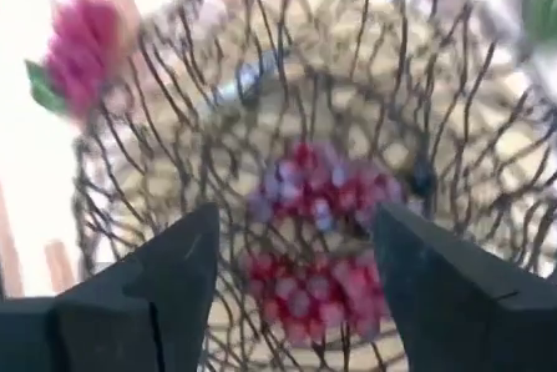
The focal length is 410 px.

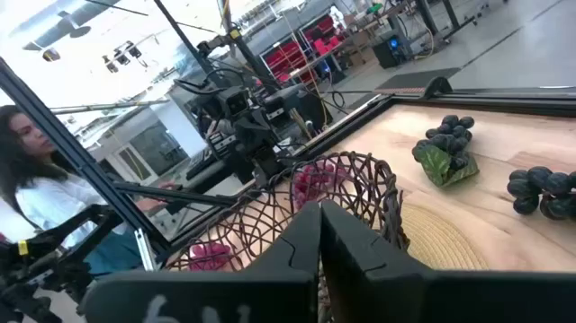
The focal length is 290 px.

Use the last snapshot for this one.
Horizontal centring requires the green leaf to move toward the left.
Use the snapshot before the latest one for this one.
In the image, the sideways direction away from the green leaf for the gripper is right.
